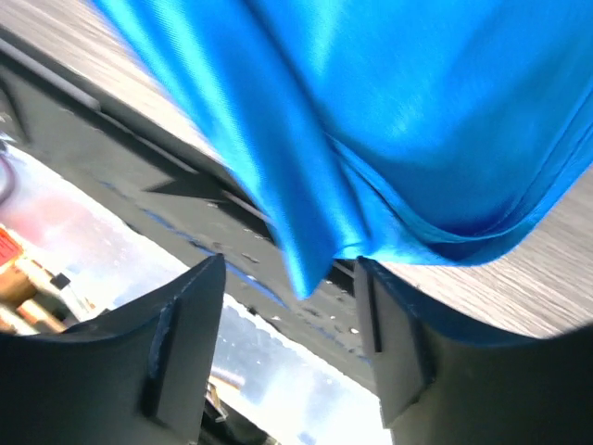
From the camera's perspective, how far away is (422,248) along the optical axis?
14.9cm

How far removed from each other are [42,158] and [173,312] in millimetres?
334

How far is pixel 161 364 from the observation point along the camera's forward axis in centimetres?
7.8

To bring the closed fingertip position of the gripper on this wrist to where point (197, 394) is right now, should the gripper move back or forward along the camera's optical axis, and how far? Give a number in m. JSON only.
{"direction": "back", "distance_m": 0.044}

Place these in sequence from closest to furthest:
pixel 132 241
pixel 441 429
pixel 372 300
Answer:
pixel 441 429 < pixel 372 300 < pixel 132 241

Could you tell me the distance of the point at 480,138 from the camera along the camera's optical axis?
0.12 meters

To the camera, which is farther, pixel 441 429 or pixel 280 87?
pixel 280 87

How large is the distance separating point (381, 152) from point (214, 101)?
0.222 feet

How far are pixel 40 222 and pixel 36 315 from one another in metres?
3.28

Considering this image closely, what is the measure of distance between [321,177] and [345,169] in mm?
11

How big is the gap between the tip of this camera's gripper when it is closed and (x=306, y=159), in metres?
0.04

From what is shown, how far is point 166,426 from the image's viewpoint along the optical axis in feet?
0.27

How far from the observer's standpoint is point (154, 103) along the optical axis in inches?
7.87

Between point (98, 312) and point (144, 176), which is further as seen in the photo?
point (98, 312)

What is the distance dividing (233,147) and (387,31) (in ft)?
0.24

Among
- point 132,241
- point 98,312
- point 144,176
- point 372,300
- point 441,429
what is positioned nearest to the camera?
point 441,429

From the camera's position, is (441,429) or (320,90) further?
(320,90)

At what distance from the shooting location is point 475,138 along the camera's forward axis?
120 millimetres

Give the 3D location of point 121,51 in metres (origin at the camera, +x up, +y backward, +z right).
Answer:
(0.088, -0.185, -0.091)

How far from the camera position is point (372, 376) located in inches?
10.93

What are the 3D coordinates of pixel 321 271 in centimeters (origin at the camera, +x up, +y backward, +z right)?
(-2.3, -17.2, 1.1)

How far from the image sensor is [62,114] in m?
0.26

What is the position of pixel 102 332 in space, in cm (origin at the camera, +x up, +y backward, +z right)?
(-2.1, -6.8, -3.7)

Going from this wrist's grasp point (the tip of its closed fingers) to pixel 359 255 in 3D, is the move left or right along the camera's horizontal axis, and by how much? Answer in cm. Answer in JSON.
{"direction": "right", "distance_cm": 3.2}

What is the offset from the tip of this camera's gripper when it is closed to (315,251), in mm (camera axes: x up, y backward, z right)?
(4, -17, 11)

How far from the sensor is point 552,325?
0.520 ft

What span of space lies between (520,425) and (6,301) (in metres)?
3.92
